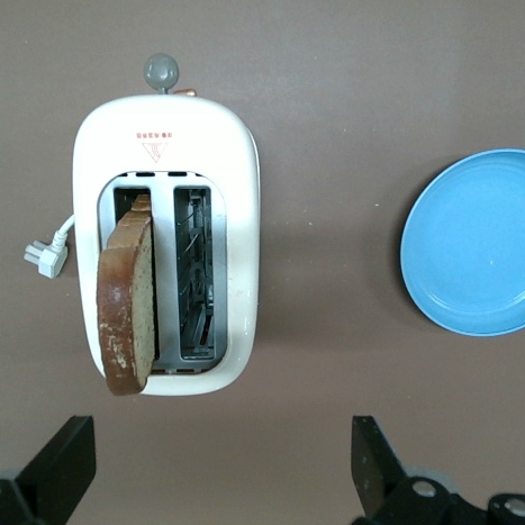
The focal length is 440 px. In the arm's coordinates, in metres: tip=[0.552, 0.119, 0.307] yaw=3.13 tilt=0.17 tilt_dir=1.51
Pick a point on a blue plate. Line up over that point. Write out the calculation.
Blue plate: at (497, 241)
Spot straight below the gripper: (239, 290)
Gap right in the picture ~ 0.273 m
Gap up in the picture ~ -0.005 m (measured in the arm's xy plane; from this camera angle, the point appears above the landing spot)
Picture right, in the arm's axes = (cos(yaw), sin(yaw)) = (cos(3.13), sin(3.13)) = (-1.000, 0.012)
Picture up, in the arm's axes = (-sin(yaw), cos(yaw)) = (-0.012, -1.000)
Move = gap right * picture right + gap up * picture up = 0.273 * (-1.000, 0.012) + (-0.005) * (-0.012, -1.000) = (-0.273, 0.008) m
Target = tip + move = (0.552, 0.119) + (-0.273, 0.008) = (0.279, 0.127) m
Length of the move = sqrt((-0.273)**2 + 0.008**2) = 0.273 m
Lined up before moving (within 0.02 m)? 0.273 >= 0.02, so no
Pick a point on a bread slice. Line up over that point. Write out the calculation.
Bread slice: at (125, 288)
Spot straight below the gripper: (239, 290)
Gap right in the picture ~ -0.060 m
Gap up in the picture ~ 0.026 m
Picture right, in the arm's axes = (cos(yaw), sin(yaw)) = (cos(3.13), sin(3.13)) = (-1.000, 0.012)
Picture up, in the arm's axes = (-sin(yaw), cos(yaw)) = (-0.012, -1.000)
Move = gap right * picture right + gap up * picture up = -0.060 * (-1.000, 0.012) + 0.026 * (-0.012, -1.000) = (0.060, -0.027) m
Target = tip + move = (0.552, 0.119) + (0.060, -0.027) = (0.612, 0.092) m
Length of the move = sqrt(0.060**2 + (-0.027)**2) = 0.066 m
Lined up before moving (within 0.02 m)? 0.066 >= 0.02, so no
